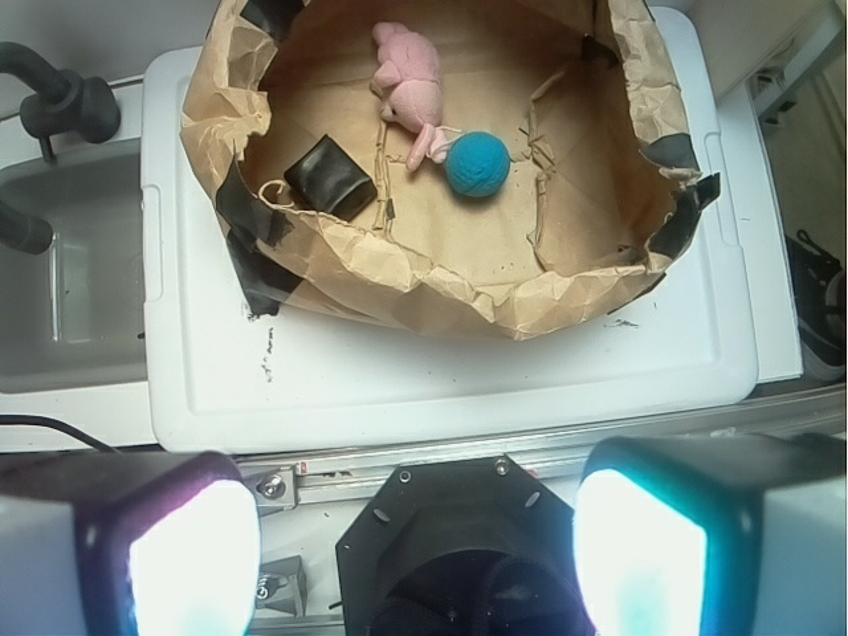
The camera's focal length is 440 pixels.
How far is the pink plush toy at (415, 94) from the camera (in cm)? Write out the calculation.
Real size ≈ 3.8 cm
Edge pixels: (383, 98), (440, 92)
Size in the image = √((440 - 383)² + (98 - 92)²) = 57 px
Depth = focal length · real size / size in the image = 440 · 3.8 / 57 = 29.3 cm
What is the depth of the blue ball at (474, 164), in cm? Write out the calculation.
Real size ≈ 4.0 cm
Edge pixels: (445, 164), (509, 164)
Size in the image = 509 - 445 = 64 px
Depth = focal length · real size / size in the image = 440 · 4.0 / 64 = 27.5 cm
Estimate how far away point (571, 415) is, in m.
0.292
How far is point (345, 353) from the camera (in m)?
0.297
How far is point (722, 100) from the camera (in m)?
0.295
